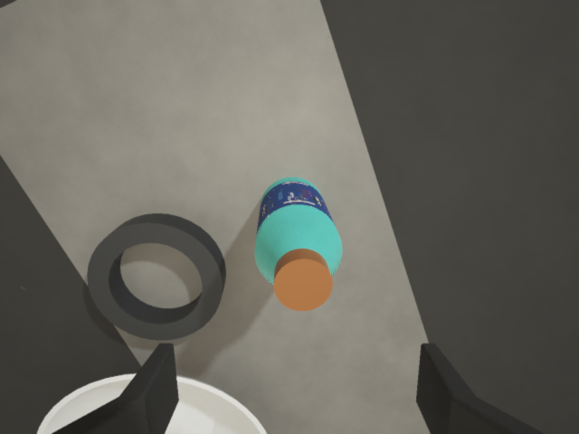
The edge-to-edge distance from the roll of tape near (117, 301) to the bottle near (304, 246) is 46mm.
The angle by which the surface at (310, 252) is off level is 88 deg.
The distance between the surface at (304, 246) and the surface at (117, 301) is 196mm.
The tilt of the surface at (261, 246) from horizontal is 62 deg.
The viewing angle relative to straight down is 19 deg.
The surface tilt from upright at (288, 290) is 90 deg.
